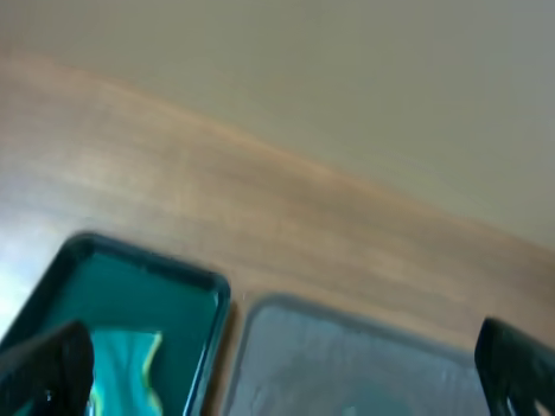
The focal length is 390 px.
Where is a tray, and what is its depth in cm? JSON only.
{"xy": [112, 285], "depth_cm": 43.0}
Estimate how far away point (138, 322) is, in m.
0.416
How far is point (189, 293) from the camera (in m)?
0.453
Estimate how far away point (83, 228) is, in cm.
46.0
